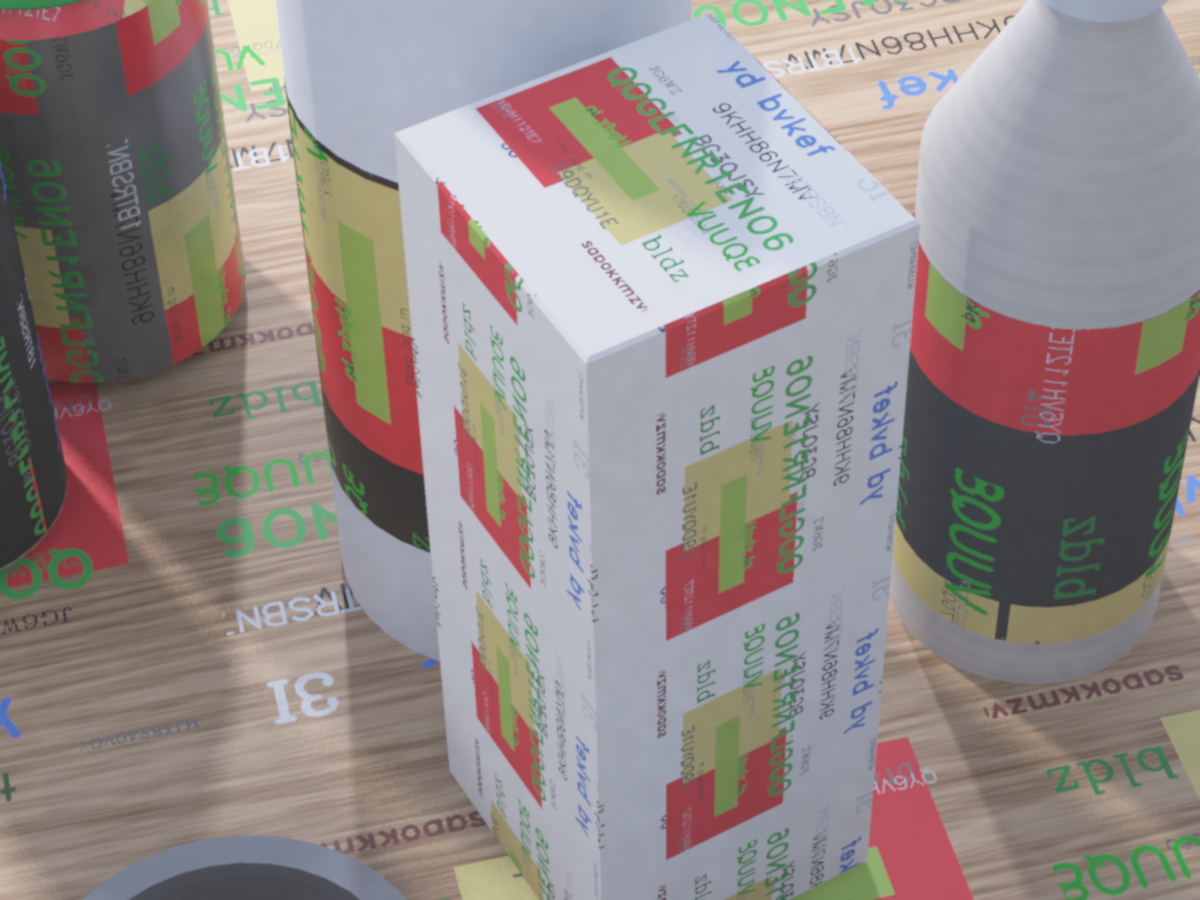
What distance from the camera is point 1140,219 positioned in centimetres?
61.3

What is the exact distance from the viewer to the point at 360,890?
0.647 meters

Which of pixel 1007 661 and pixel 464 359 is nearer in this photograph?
pixel 464 359

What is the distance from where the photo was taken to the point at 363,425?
67.6 cm

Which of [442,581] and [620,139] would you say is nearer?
[620,139]

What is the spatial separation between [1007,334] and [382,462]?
0.147 metres

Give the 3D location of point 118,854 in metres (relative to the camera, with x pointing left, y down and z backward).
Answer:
(0.112, 0.094, -0.685)

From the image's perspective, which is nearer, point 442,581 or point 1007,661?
point 442,581

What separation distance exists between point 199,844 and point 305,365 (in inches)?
6.98

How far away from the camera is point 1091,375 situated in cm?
63.9

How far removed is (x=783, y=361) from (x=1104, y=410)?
13.1 centimetres

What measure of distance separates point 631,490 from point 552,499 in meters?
0.020

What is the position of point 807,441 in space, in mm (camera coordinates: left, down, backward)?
(-39, -2, -562)

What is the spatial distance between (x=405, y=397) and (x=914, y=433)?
119 millimetres

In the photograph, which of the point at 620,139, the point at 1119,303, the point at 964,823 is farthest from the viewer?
the point at 964,823

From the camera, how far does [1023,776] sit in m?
0.696

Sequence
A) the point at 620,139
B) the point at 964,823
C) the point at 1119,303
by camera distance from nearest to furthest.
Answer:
the point at 620,139 < the point at 1119,303 < the point at 964,823

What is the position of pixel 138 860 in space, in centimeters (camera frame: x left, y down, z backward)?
(10.7, 9.5, -68.3)

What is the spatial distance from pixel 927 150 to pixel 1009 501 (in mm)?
87

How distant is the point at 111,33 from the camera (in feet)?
2.316

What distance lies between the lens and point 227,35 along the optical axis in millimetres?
893

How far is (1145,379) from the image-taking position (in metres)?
0.645

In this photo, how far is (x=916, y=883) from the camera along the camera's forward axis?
67.5 centimetres
